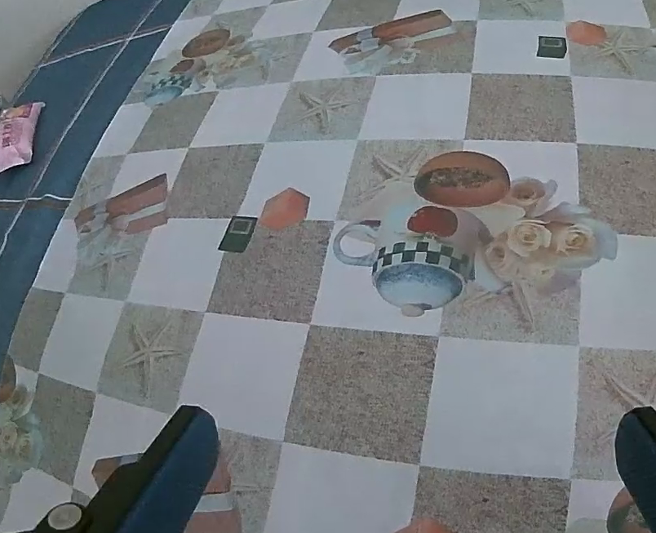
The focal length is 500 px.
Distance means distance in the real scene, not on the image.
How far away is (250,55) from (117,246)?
19.2cm

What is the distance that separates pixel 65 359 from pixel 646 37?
0.463m

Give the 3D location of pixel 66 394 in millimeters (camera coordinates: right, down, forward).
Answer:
(-175, 81, 291)

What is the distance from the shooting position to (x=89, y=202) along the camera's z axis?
374mm

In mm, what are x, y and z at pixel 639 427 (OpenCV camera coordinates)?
(64, 34, 86)

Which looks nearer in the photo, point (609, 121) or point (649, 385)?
point (649, 385)

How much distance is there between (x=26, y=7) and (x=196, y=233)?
0.694 m

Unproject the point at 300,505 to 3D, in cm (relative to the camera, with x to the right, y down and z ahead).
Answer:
(-1.6, 11.0, 21.4)

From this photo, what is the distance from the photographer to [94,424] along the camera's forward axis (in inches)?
10.75

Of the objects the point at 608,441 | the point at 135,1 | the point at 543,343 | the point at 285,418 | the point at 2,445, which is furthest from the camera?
the point at 135,1

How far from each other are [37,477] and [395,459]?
0.782 ft

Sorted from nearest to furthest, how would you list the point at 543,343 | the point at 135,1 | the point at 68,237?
1. the point at 543,343
2. the point at 68,237
3. the point at 135,1

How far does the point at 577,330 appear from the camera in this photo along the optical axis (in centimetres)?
21.0

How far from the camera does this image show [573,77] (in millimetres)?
281

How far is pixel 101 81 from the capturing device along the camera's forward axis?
475mm

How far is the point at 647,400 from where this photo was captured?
0.599 ft

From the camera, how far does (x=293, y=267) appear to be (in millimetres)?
278

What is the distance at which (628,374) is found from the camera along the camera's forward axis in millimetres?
192

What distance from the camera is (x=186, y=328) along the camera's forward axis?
11.12 inches

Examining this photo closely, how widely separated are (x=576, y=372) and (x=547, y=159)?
124mm

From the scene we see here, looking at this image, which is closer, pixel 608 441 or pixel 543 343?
pixel 608 441

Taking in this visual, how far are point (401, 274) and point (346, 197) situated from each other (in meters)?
0.063

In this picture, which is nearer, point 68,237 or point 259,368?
point 259,368
